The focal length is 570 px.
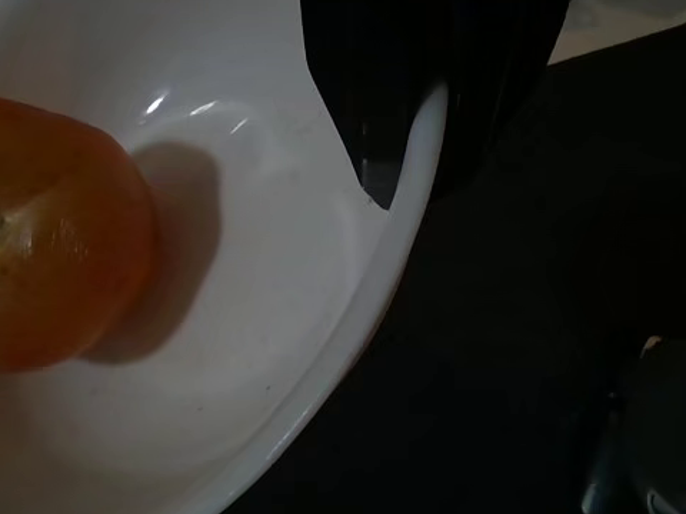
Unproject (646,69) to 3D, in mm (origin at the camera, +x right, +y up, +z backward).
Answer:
(296, 183, -548)

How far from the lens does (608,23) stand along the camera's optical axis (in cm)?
56.8

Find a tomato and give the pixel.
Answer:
(5,234)

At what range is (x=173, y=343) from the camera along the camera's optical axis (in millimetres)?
139

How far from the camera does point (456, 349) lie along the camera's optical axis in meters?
0.53

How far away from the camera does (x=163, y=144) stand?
16.0 centimetres

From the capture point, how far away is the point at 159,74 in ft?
0.53

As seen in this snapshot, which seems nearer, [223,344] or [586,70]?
[223,344]

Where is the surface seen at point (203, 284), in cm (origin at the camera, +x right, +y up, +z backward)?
(-3.4, -0.7, -14.2)

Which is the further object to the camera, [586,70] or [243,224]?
[586,70]

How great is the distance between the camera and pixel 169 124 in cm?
16.2

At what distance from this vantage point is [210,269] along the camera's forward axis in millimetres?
143

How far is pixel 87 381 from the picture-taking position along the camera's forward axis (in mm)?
141

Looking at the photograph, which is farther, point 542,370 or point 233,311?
point 542,370

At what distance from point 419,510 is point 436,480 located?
0.099 ft

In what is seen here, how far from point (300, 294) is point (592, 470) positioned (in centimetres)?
44.5

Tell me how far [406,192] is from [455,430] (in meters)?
0.48

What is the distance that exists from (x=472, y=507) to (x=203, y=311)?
17.14 inches
